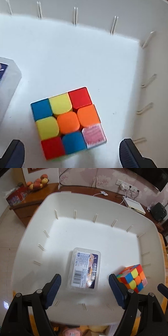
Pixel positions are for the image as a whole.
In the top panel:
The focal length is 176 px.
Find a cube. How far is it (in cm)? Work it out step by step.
Pixel: (68, 121)
Opposite edges: (58, 125), (78, 120)
Size in pixels = sqrt((78 - 58)^2 + (125 - 120)^2) = 21 px
Physical size ≈ 1.7 cm
Depth = focal length * physical size / size in pixels = 176 * 1.7 / 21 = 14.2 cm
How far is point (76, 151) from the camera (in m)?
0.14
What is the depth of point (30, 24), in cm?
25.8
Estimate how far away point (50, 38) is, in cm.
24.6
